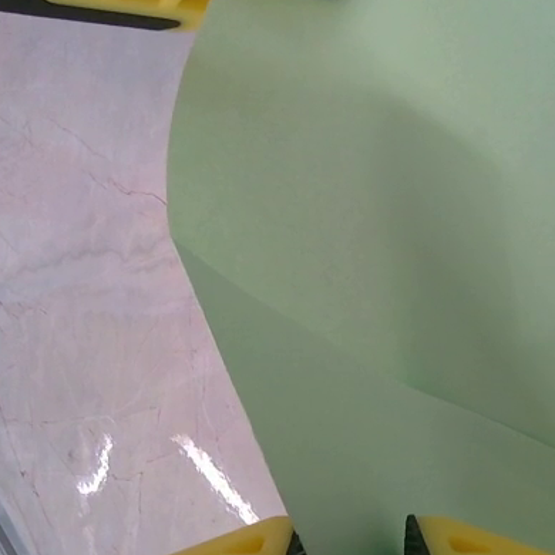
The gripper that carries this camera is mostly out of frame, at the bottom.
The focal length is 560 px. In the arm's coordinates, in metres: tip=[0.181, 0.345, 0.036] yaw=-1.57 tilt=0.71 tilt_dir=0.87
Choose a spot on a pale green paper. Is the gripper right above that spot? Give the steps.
Pale green paper: pixel (434, 174)
Going straight down, the gripper lands at: (356, 544)
Gap right in the image ≈ 0.004 m
Gap up in the image ≈ 0.066 m
Image right, in the arm's axes = (cos(yaw), sin(yaw)) = (cos(-1.57), sin(-1.57)) = (0.001, -1.000)
Image up, in the arm's axes = (-sin(yaw), cos(yaw)) = (1.000, 0.001)
Move = gap right × image right + gap up × image up = 0.004 × (0.001, -1.000) + 0.066 × (1.000, 0.001) = (0.066, -0.004) m
Goal = tip + move = (0.181, 0.345) + (0.066, -0.004) = (0.247, 0.341) m
Length of the move = √(0.066² + (-0.004)²) = 0.066 m
Lined up (within 0.02 m)? 0.066 ≥ 0.02, so no
